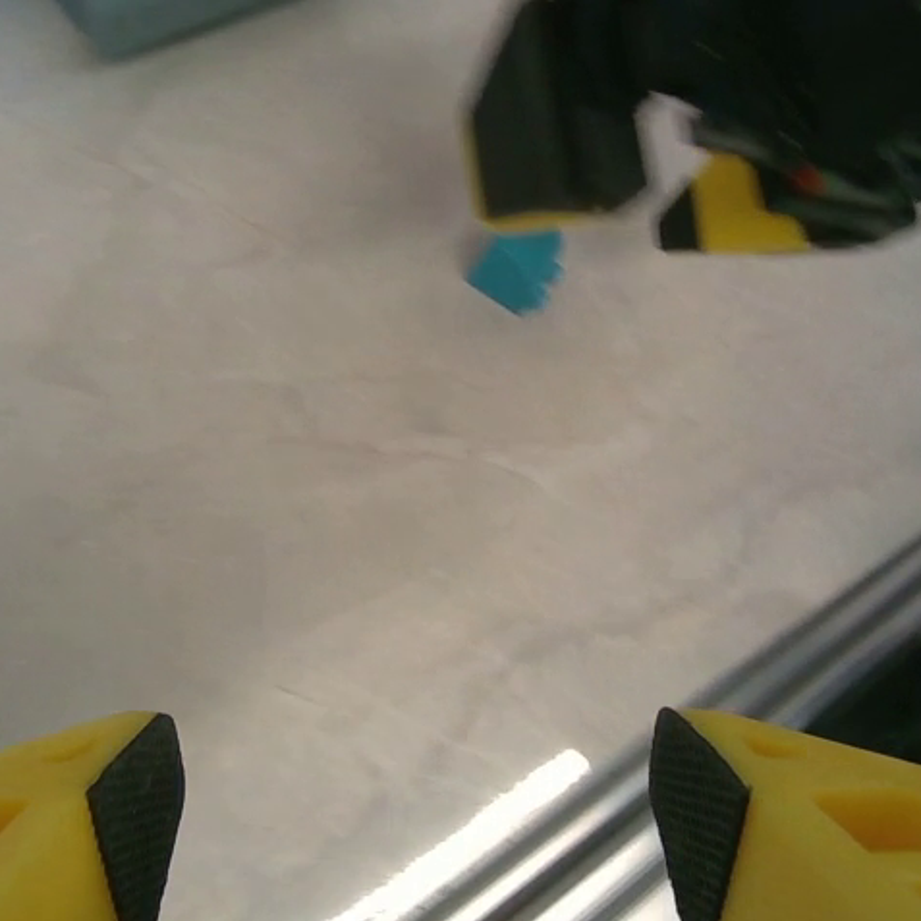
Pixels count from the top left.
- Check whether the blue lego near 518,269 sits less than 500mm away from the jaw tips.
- yes
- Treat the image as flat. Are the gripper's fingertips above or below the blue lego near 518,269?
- below
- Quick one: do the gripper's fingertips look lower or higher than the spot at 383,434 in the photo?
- lower
